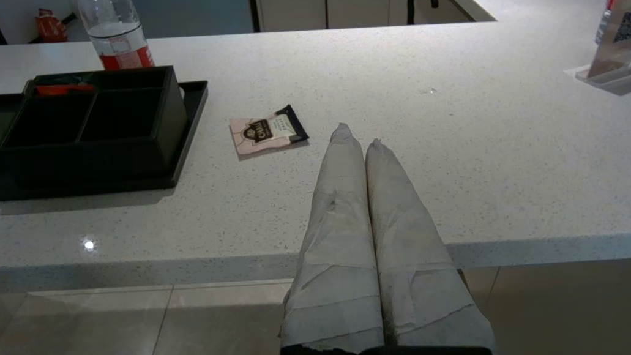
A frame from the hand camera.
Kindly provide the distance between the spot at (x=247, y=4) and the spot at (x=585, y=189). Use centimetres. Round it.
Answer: about 193 centimetres
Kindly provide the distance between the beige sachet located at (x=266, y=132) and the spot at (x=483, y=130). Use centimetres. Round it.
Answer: about 28 centimetres
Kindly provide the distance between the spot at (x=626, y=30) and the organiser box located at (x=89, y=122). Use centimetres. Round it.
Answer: about 75 centimetres
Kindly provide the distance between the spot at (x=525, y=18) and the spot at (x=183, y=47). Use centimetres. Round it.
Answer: about 72 centimetres
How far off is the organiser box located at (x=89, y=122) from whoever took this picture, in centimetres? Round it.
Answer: about 45 centimetres
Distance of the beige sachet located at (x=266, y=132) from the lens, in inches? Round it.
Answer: about 20 inches
